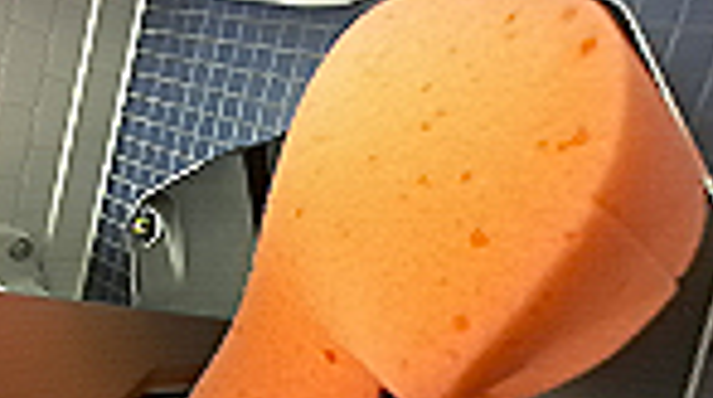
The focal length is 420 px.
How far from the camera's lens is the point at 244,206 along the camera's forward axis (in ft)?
1.722

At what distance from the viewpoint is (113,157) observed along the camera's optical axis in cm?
100.4

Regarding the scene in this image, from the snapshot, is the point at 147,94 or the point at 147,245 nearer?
the point at 147,245

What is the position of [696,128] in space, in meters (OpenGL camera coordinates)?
(0.439, 0.091, -0.567)

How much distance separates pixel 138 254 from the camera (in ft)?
1.958

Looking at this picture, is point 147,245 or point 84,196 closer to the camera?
point 147,245

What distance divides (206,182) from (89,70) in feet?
1.929

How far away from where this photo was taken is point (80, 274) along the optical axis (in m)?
1.013

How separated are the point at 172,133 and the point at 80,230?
34.2 centimetres

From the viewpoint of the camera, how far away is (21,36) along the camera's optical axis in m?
0.796

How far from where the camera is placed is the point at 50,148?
35.03 inches

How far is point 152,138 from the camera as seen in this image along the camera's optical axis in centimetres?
95.4

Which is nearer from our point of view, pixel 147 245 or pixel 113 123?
pixel 147 245

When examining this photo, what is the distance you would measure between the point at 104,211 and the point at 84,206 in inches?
1.77

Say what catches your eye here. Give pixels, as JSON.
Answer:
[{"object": "sponge", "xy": [477, 225]}]

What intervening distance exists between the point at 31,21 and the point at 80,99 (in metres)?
0.168

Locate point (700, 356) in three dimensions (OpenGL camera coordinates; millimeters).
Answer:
(242, -111, -302)

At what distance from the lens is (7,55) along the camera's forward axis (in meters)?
0.785
